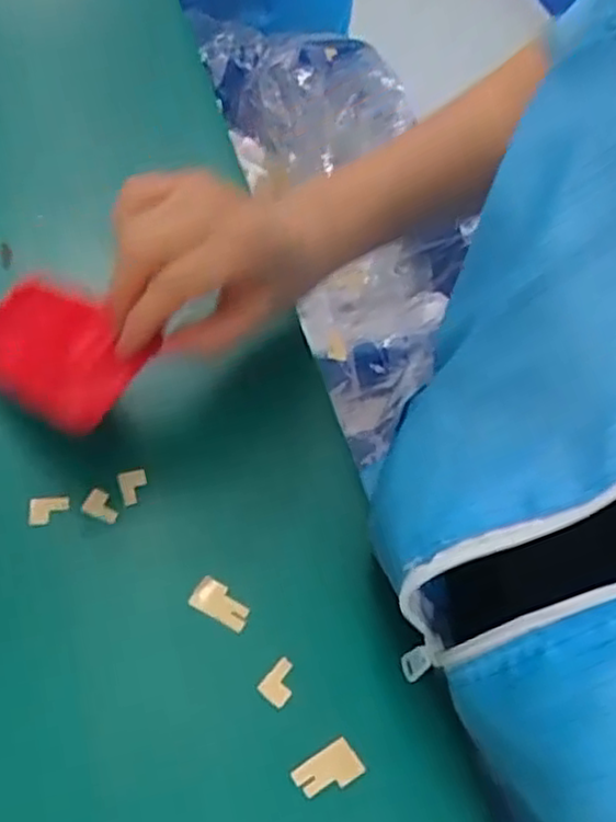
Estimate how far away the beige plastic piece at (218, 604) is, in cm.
35.0
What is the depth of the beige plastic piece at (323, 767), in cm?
31.3
